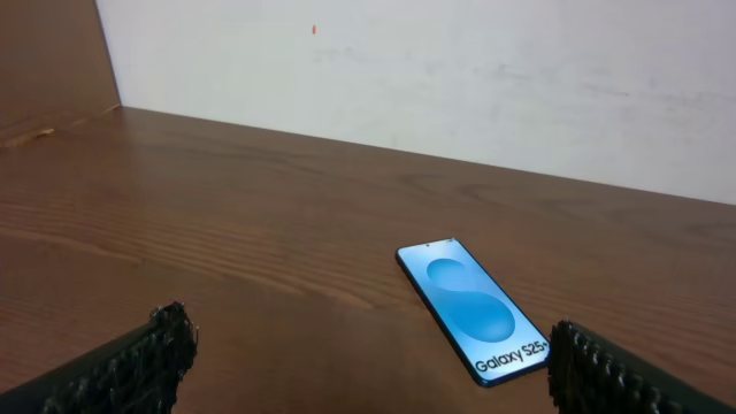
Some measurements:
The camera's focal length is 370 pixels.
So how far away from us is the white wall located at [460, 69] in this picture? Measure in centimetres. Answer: 53.8 cm
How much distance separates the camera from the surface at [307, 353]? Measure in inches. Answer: 10.9 in
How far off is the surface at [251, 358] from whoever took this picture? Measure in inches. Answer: 10.5 in
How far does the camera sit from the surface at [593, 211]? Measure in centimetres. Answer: 51.3 cm
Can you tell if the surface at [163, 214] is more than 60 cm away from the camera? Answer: No
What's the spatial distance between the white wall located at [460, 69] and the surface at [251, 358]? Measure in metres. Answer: 0.463 m
